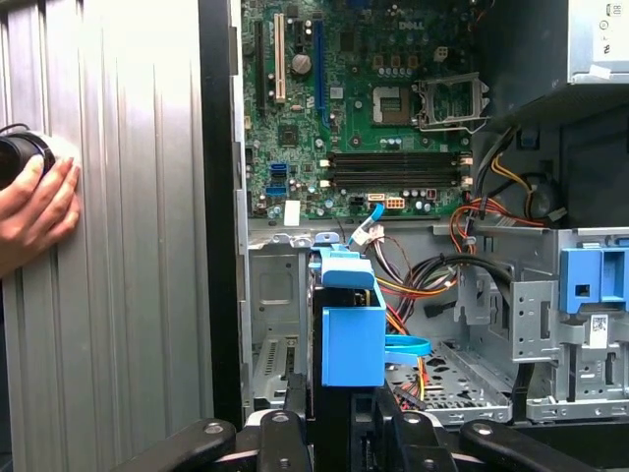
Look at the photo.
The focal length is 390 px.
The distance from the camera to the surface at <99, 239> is 42.8 centimeters.
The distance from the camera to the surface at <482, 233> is 39.1 centimeters.
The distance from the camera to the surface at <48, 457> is 43.7 centimeters.
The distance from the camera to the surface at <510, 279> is 32.8 centimeters.
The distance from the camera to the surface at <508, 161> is 43.1 centimeters.
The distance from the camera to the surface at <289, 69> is 40.3 centimeters.
